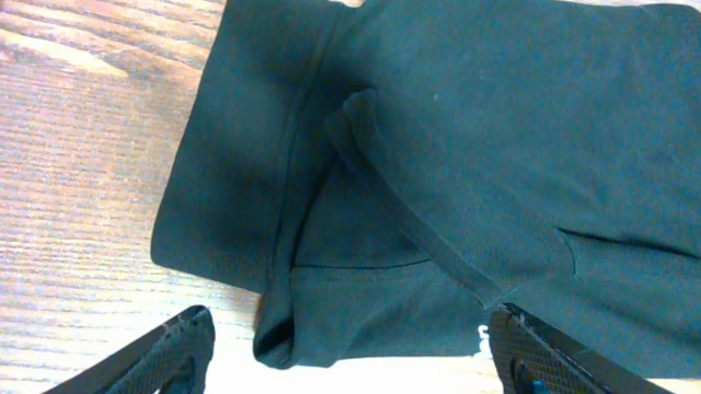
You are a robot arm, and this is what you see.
- is it lined up with the black fabric near 436,167 within 2.6 centimetres or not
Yes or no?
= no
- Does the TCP fall short of the black fabric near 436,167 after 36 centimetres along its heading? Yes or no?
= no
